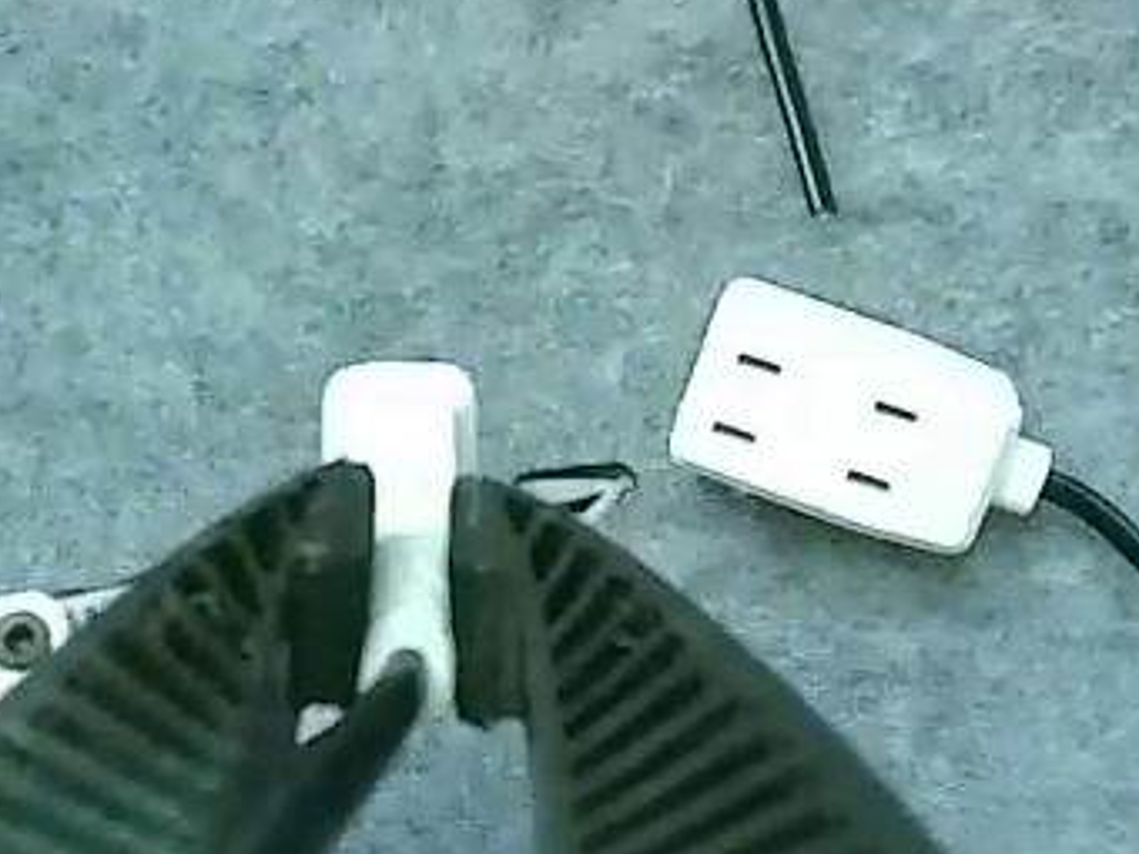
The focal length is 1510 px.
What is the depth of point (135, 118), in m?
0.270
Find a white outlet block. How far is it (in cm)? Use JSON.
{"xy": [852, 420], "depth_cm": 22.9}
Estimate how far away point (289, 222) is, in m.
0.266
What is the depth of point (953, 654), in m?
0.251
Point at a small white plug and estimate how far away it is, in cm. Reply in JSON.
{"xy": [400, 420], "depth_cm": 15.3}
